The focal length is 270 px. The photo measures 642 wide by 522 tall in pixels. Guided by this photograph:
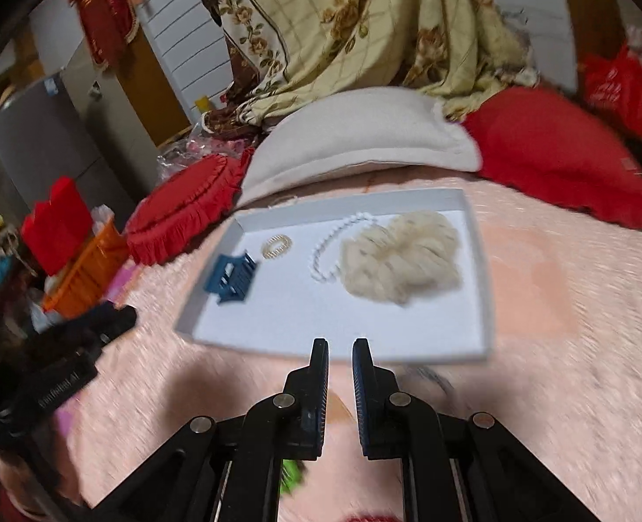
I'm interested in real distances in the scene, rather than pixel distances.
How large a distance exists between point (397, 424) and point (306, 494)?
163 mm

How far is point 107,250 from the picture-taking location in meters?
0.546

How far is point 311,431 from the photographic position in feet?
0.216

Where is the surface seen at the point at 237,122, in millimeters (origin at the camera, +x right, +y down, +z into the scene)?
(-299, -491, 834)

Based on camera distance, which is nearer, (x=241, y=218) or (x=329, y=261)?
(x=329, y=261)

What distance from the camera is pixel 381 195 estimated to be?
330 millimetres

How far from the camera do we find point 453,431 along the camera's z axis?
0.058 metres

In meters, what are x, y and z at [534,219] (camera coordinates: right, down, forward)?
(0.260, -0.057, 0.253)

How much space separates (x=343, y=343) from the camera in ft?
0.785

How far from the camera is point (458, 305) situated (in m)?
0.224

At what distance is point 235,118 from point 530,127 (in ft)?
2.919

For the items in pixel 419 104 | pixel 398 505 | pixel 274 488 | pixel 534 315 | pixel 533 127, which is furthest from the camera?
pixel 419 104

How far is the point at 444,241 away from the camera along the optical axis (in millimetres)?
247

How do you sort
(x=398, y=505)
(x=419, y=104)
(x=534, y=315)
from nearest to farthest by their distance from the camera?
(x=398, y=505)
(x=534, y=315)
(x=419, y=104)

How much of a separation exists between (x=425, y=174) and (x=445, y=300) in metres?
0.225

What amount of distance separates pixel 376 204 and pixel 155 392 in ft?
1.246

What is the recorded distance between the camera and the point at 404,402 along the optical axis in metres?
0.071

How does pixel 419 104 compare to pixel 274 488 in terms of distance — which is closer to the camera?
pixel 274 488

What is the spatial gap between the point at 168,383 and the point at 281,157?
373mm

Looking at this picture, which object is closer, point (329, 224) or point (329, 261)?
point (329, 261)

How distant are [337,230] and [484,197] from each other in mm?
204

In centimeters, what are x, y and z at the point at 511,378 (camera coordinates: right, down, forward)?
(15.2, 9.1, 16.1)

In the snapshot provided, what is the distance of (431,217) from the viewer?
0.276 m
